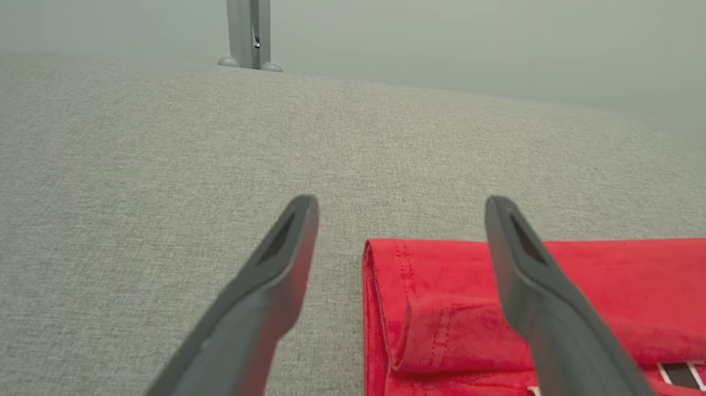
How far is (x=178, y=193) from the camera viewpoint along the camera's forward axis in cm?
24.1

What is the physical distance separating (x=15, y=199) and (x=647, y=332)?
317 millimetres

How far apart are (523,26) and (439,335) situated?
628 mm

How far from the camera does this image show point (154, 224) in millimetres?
222

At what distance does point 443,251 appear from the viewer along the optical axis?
20.1 cm

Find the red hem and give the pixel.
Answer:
[395, 302]

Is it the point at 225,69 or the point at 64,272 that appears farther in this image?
the point at 225,69

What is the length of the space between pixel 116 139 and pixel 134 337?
0.150 metres

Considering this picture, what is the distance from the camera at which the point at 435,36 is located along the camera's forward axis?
0.651m

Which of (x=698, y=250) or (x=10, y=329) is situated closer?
(x=10, y=329)

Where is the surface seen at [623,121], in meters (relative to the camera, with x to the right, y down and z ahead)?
(0.280, -0.080, 0.406)

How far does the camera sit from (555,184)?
0.282 meters

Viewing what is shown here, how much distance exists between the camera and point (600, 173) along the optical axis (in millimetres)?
301

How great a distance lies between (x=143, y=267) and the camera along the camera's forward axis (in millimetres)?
203

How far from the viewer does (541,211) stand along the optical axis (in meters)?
0.257

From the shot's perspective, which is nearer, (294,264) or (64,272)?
(294,264)

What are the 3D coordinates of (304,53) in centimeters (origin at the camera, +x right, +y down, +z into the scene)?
(-7.8, -23.7, 67.9)

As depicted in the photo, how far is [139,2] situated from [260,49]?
0.179m
